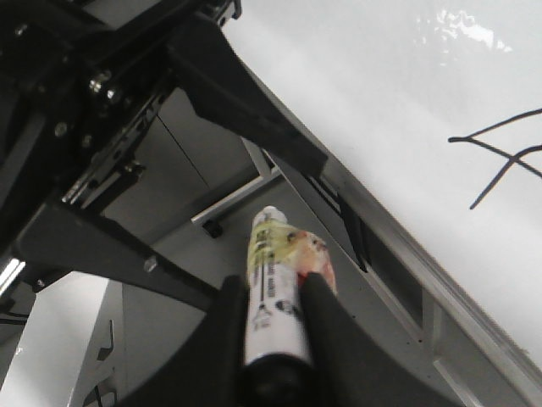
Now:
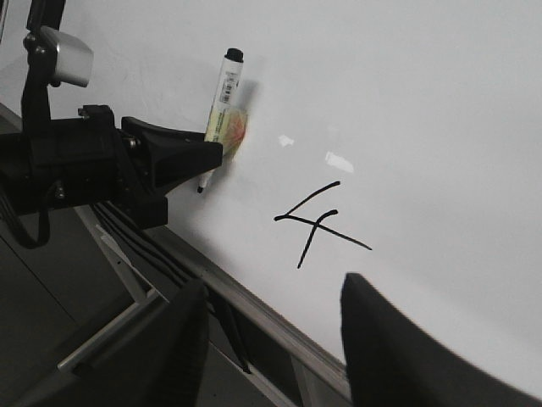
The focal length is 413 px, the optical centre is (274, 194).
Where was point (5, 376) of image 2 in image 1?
[150, 220]
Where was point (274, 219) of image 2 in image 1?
[449, 140]
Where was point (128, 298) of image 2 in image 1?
[254, 171]
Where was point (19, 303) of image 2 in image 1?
[162, 162]
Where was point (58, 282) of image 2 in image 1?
[194, 148]
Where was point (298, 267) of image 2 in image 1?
[471, 208]
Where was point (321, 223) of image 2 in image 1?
[522, 159]
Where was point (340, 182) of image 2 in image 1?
out of view
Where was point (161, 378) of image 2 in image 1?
on the gripper
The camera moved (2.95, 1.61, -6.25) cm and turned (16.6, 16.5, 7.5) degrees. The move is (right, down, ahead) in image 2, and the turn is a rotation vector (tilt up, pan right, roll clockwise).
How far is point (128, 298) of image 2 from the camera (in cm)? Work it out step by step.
Same point in image 1: (254, 171)
Lens distortion: small
Without the rotation = (254, 171) rotated by (-16.6, -16.5, -7.5) degrees = (132, 307)
Parallax in y = 307 - 298 = 9 px, too small to triangulate
Depth by eye ≈ 136.1 cm
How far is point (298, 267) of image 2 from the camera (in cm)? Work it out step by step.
Same point in image 1: (471, 208)
Lens distortion: small
Without the rotation = (471, 208) rotated by (-16.6, -16.5, -7.5) degrees = (352, 308)
Parallax in x = 352 - 298 = 54 px
Pixels from centre = 352 - 274 = 78 px
Depth = (focal length · move right - pixels from centre · move ahead) / parallax = (413 · 2.95 - 78 · (-6.25)) / 54 = (1218.35 - (-487.5)) / 54 = 1705.85 / 54 = 31.6 cm
